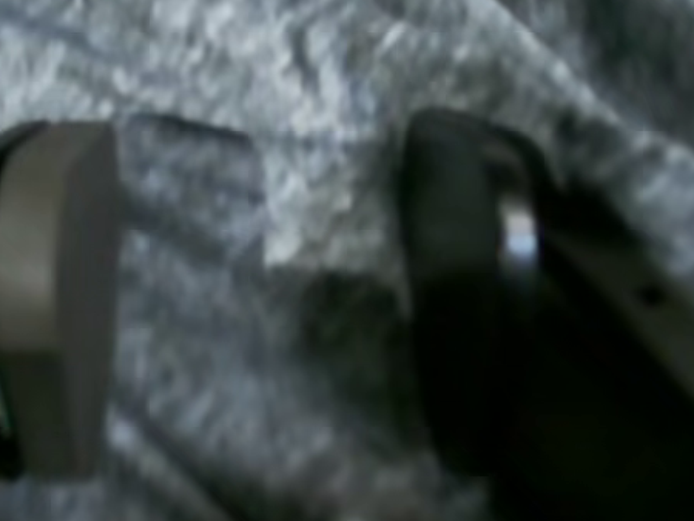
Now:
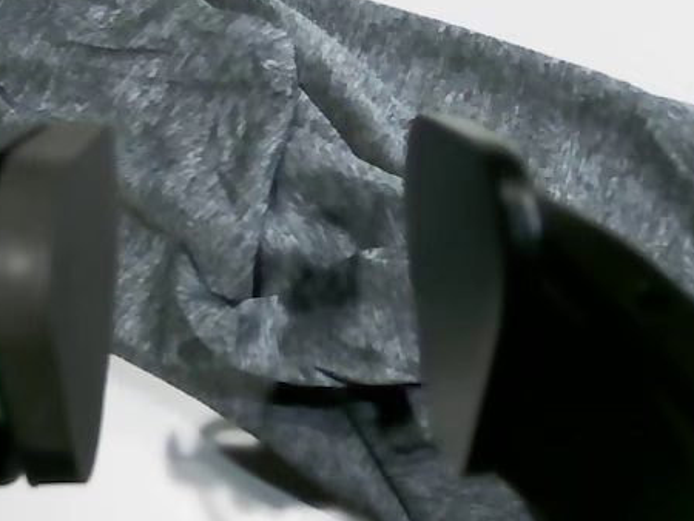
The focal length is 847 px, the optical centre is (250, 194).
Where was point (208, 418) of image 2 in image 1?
out of view
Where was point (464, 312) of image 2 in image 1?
on the gripper
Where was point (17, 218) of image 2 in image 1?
on the gripper
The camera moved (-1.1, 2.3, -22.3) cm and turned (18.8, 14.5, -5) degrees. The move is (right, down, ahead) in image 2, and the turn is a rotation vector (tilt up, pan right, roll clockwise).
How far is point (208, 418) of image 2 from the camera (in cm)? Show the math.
Same point in image 1: out of view, so can't triangulate
Estimated depth ~ 28.4 cm
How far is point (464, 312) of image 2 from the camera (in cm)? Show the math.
Same point in image 1: it moves with the camera, so can't triangulate
Estimated depth ~ 9.3 cm
